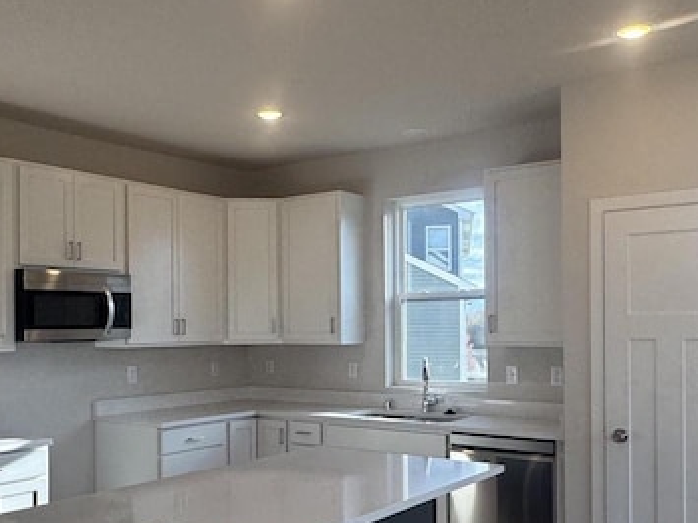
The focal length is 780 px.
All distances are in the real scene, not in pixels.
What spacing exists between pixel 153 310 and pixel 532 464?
244cm

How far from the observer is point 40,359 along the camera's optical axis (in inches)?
178

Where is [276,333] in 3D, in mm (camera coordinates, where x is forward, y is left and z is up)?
(5389, 507, -508)

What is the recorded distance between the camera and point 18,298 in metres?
4.04

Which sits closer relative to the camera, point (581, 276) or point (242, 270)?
point (581, 276)

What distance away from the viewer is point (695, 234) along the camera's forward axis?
3646mm

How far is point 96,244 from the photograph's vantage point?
4.50 meters

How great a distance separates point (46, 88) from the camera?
12.8ft

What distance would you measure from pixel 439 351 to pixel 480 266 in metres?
0.63

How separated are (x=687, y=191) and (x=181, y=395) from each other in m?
3.44

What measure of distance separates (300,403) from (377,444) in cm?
120

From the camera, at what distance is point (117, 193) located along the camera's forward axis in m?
4.66

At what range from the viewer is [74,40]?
3273 mm

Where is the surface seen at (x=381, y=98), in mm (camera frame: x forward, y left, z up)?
(4229, -166, 856)

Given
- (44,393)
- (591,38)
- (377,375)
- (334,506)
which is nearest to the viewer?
(334,506)

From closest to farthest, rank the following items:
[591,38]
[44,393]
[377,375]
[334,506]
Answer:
[334,506] < [591,38] < [44,393] < [377,375]

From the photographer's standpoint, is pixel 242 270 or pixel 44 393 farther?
pixel 242 270

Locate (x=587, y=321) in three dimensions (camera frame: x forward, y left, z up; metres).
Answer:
(3.88, -1.16, -0.30)

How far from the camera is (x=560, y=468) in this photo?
398 cm

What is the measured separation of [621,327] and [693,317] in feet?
1.01

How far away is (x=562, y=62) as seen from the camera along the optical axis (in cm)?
370

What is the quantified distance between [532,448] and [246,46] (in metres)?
2.43

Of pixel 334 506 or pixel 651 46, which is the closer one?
pixel 334 506
